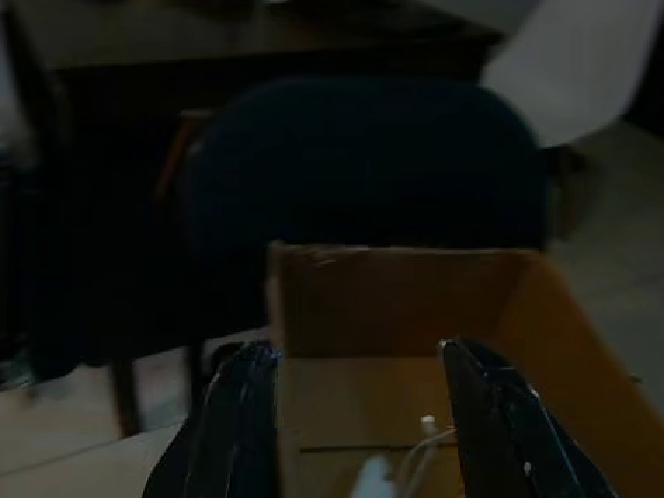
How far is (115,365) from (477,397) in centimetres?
90.8

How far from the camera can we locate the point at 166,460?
7.6 cm

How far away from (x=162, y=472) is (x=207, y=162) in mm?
515

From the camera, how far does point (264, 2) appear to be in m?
0.929

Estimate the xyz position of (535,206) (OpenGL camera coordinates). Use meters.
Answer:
(0.238, 0.049, -0.680)

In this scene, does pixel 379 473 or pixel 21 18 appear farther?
pixel 21 18

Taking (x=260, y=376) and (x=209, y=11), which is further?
(x=209, y=11)

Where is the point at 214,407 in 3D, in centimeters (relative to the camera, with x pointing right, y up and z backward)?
(-1.8, -2.4, -8.3)

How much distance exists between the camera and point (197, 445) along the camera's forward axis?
0.076 m

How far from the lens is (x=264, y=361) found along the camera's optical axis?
99 mm

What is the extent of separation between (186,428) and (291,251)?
0.520 m

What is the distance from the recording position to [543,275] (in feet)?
2.099

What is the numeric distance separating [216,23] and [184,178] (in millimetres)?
357

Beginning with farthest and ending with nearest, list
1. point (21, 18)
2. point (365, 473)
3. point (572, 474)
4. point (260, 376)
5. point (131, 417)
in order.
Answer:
point (131, 417) > point (21, 18) > point (365, 473) > point (260, 376) > point (572, 474)

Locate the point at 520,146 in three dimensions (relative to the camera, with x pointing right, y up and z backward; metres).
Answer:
(0.215, 0.117, -0.667)

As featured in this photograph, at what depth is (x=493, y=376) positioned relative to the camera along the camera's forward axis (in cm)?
8.9

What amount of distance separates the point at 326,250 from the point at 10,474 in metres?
0.710

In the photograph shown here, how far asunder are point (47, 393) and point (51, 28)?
65.5 centimetres

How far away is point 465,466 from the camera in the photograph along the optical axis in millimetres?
95

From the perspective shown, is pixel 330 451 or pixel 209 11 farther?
pixel 209 11

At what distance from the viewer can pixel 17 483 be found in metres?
0.893

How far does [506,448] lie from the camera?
0.256ft

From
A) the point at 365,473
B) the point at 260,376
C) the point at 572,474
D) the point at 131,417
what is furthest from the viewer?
the point at 131,417
